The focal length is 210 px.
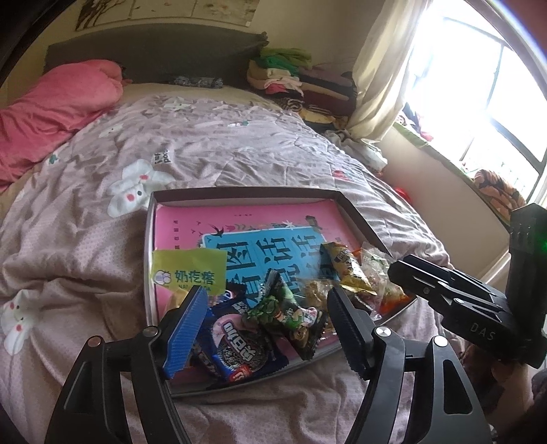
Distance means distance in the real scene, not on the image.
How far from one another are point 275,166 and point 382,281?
324 millimetres

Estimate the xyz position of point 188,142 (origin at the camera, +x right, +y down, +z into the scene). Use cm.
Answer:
(-18.4, -20.7, 42.3)

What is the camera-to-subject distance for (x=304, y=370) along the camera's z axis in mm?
158

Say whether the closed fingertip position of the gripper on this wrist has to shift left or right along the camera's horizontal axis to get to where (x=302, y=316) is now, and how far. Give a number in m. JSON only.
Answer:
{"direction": "right", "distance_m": 0.025}

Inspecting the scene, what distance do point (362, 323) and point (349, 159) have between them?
0.680 metres

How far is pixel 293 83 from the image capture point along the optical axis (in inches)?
54.17

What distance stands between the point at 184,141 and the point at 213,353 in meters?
0.447

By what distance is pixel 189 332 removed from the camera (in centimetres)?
8.5

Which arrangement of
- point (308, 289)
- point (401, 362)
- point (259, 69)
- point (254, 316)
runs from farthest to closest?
point (259, 69), point (308, 289), point (254, 316), point (401, 362)

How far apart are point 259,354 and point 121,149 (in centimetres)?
44.3

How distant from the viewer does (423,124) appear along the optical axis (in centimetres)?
154.8

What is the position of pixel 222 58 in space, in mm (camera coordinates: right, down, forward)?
(-413, -1542, 1339)

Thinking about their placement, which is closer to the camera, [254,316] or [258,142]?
[254,316]

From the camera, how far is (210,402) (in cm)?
12.1

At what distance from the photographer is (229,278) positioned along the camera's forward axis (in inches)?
8.55

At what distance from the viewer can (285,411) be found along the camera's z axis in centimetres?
13.5

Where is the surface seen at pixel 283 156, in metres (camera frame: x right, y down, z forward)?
(0.036, -0.196, 0.510)

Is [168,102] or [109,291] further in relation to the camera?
[168,102]

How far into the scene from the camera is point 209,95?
3.490ft

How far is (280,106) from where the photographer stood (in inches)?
54.41

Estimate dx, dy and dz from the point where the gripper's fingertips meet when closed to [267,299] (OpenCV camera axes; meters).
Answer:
(-0.001, 0.014, 0.021)

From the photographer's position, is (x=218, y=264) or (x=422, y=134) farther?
(x=422, y=134)

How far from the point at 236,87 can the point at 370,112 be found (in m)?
1.164

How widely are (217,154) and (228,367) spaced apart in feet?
1.329

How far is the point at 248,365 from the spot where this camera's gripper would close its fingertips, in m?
0.063

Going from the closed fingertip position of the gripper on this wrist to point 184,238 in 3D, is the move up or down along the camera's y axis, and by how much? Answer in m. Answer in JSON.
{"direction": "up", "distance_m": 0.029}

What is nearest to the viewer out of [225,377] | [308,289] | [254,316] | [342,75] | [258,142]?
[225,377]
